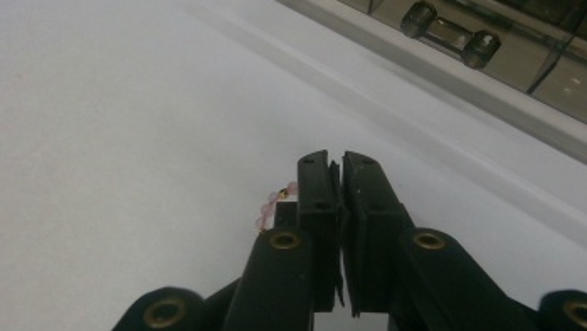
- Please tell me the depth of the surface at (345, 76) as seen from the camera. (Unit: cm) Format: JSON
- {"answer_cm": 18.3}
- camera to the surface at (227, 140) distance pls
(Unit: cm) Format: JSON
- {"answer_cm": 16.5}
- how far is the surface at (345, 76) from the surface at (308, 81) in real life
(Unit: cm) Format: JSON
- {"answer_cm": 1.9}
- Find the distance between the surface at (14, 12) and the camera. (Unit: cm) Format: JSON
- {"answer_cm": 20.4}
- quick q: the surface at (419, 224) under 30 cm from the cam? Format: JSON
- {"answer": true}
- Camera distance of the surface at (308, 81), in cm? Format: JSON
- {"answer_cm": 18.1}
